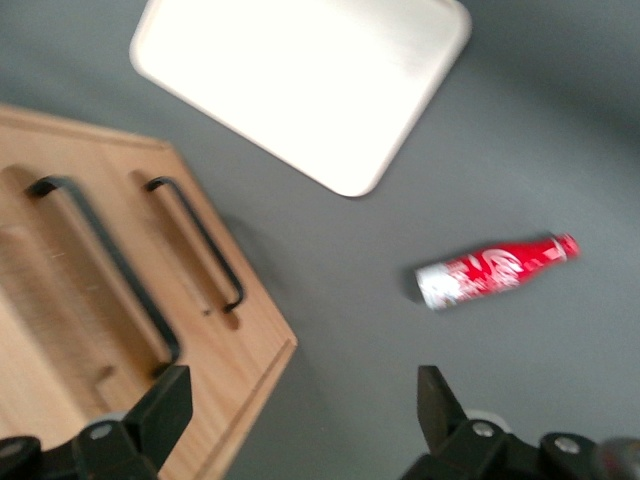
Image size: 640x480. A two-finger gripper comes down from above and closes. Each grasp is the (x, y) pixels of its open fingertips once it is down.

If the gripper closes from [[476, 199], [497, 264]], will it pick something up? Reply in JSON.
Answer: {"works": false, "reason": "finger_hits_object"}

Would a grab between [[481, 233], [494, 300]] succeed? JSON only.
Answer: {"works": true}

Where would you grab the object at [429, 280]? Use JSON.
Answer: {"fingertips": [[485, 240], [501, 289]]}

